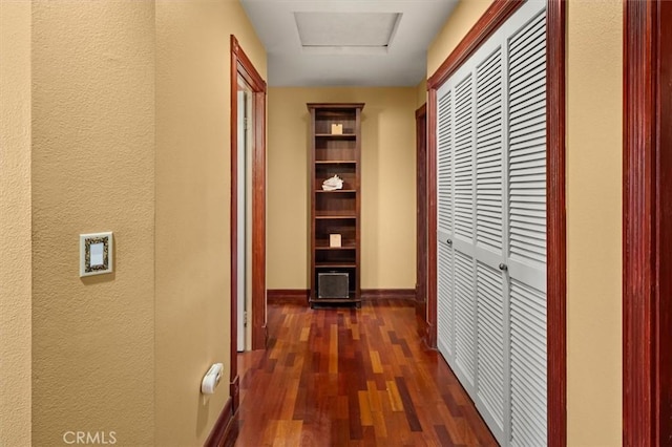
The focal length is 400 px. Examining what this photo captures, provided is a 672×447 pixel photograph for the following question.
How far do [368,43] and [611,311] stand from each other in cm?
335

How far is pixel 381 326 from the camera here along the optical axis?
4152 millimetres

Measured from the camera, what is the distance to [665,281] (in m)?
1.00

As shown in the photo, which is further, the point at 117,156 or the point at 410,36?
the point at 410,36

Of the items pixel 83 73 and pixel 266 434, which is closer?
pixel 83 73

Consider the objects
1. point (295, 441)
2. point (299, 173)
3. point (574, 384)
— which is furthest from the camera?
point (299, 173)

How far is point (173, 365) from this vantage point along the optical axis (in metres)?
1.58

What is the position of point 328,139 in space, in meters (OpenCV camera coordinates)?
(-0.10, -1.08, 5.18)

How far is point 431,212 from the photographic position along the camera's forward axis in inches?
138

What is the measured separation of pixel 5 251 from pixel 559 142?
1.76 m

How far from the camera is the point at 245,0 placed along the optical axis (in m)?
2.75

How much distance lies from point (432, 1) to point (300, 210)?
9.95 ft

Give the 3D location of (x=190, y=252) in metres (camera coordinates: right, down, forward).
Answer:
(-0.64, 0.13, 1.77)

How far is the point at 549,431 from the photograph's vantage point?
1525 millimetres

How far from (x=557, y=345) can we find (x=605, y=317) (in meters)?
0.30

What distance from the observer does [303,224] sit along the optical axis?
17.3 ft

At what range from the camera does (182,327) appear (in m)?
1.67

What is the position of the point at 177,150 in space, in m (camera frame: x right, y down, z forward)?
(-0.63, -0.29, 1.61)

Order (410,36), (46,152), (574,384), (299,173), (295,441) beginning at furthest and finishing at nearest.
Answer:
(299,173) > (410,36) > (295,441) > (574,384) > (46,152)

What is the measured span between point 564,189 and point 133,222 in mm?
1494

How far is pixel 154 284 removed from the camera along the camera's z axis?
139 centimetres

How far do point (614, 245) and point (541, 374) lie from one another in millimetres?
742

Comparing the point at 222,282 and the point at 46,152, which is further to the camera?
the point at 222,282
